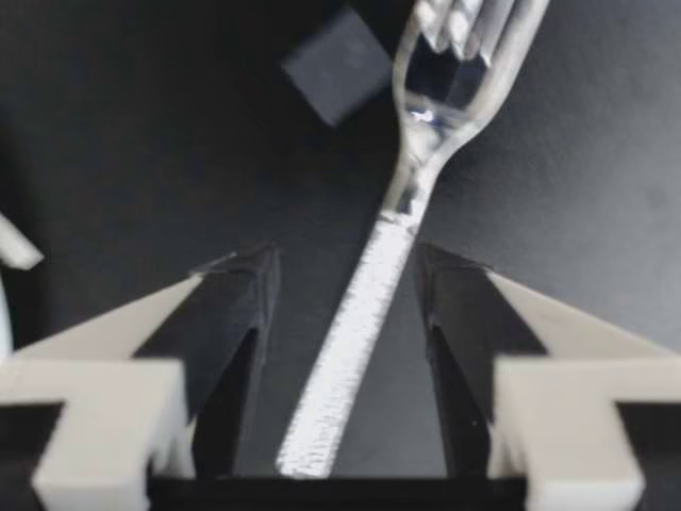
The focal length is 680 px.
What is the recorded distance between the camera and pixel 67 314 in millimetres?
211

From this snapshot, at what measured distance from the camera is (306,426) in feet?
0.727

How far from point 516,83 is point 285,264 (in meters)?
0.080

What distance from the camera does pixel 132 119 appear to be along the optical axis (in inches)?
7.16

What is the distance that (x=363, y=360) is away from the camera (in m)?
0.208

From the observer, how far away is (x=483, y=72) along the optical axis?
16.8 cm

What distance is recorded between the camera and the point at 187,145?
0.602ft

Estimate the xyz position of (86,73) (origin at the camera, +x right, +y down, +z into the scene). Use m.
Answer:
(-0.066, -0.050, 0.178)

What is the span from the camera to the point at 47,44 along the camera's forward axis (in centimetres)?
17.5

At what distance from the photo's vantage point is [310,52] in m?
0.169

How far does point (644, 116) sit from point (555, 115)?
21 mm

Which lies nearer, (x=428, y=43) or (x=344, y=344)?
(x=428, y=43)

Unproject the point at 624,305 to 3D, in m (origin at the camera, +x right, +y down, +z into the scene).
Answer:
(0.081, 0.011, 0.192)

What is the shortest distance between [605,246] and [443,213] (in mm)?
45

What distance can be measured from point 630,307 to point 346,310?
81mm

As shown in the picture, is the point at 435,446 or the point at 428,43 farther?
the point at 435,446

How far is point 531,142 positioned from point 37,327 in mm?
159

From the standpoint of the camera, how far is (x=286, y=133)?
7.06 inches

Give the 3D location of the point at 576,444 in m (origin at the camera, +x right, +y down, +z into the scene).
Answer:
(0.020, 0.015, 0.057)

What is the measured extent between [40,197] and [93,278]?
2.8 centimetres
